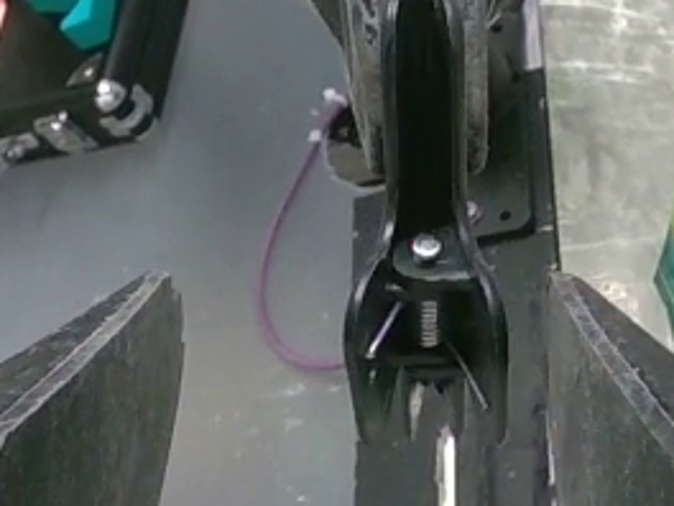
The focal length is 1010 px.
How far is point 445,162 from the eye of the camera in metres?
0.154

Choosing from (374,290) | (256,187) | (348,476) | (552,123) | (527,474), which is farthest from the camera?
(256,187)

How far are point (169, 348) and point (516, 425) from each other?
0.402 m

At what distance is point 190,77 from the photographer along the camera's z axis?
764 mm

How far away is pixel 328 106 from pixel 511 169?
15.3 centimetres

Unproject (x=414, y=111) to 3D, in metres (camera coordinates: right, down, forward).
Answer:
(0.012, -0.022, 0.152)

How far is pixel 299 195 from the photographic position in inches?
25.91

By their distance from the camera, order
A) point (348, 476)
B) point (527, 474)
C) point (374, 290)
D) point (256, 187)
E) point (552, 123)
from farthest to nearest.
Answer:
point (256, 187)
point (552, 123)
point (348, 476)
point (527, 474)
point (374, 290)

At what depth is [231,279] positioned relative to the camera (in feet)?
2.139

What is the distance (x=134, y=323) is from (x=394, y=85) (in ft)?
0.180

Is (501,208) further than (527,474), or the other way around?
(501,208)

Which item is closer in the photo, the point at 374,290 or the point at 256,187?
the point at 374,290

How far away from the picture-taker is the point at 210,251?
2.203 feet

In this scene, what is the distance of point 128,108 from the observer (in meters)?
0.723

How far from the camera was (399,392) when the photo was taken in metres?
0.165

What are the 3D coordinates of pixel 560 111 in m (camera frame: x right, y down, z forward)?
(0.136, -0.086, 0.599)

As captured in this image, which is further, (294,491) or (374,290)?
(294,491)

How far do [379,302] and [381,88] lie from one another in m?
0.033

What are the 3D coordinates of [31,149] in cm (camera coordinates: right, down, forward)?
(-22.7, -7.8, 75.9)

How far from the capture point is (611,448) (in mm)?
100

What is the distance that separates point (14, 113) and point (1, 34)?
90mm

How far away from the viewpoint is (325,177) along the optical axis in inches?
25.77

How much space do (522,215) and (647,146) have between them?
81mm
